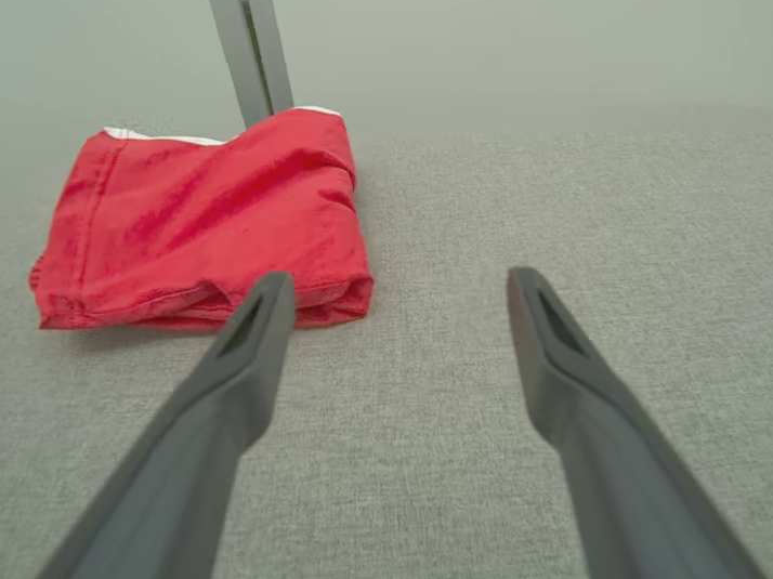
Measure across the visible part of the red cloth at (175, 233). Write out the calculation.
True size ≈ 15.2 cm
Opposite edges: (45, 249), (354, 212)
Size in the image = √((354 - 45)² + (249 - 212)²) = 311 px
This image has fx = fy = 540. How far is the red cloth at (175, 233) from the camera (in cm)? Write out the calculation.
Depth = focal length × true size / size in the image = 540 × 15.2 / 311 = 26.4 cm
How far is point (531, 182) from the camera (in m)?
0.34
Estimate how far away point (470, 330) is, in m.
0.24
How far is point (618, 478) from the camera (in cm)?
6.7
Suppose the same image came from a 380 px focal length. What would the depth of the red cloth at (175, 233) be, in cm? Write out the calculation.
Depth = focal length × true size / size in the image = 380 × 15.2 / 311 = 18.6 cm
